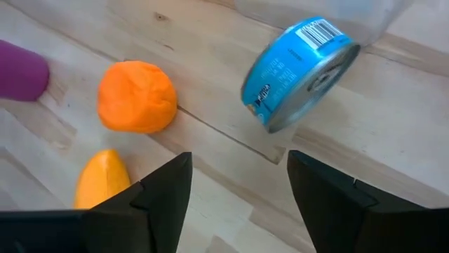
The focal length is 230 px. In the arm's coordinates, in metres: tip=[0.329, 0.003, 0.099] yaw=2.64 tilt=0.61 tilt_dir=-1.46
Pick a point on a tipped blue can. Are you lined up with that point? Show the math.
Tipped blue can: at (299, 71)
Where the gripper would land if it went straight down: (277, 159)
Offset right in the image ≈ 0.025 m
Offset up in the image ≈ 0.052 m
Image right, in the arm's axes = (cos(yaw), sin(yaw)) = (cos(2.64), sin(2.64)) = (-0.877, 0.481)
Image up, in the arm's axes = (-sin(yaw), cos(yaw)) = (-0.481, -0.877)
Move = offset right * image right + offset up * image up = 0.025 * (-0.877, 0.481) + 0.052 * (-0.481, -0.877) = (-0.047, -0.034) m
Target = tip + move = (0.329, 0.003) + (-0.047, -0.034) = (0.282, -0.031) m
Distance to move = sqrt((-0.047)^2 + (-0.034)^2) = 0.058 m
Lined up (within 0.02 m)? 0.058 >= 0.02, so no
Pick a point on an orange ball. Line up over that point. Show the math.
Orange ball: at (136, 96)
Where the gripper would land if it went straight down: (277, 159)
Offset right in the image ≈ -0.112 m
Offset up in the image ≈ 0.054 m
Image right, in the arm's axes = (cos(yaw), sin(yaw)) = (cos(2.64), sin(2.64)) = (-0.877, 0.481)
Image up, in the arm's axes = (-sin(yaw), cos(yaw)) = (-0.481, -0.877)
Move = offset right * image right + offset up * image up = -0.112 * (-0.877, 0.481) + 0.054 * (-0.481, -0.877) = (0.072, -0.101) m
Target = tip + move = (0.329, 0.003) + (0.072, -0.101) = (0.401, -0.098) m
Distance to move = sqrt(0.072^2 + (-0.101)^2) = 0.124 m
Lined up before moving (within 0.02 m)? 0.124 >= 0.02, so no
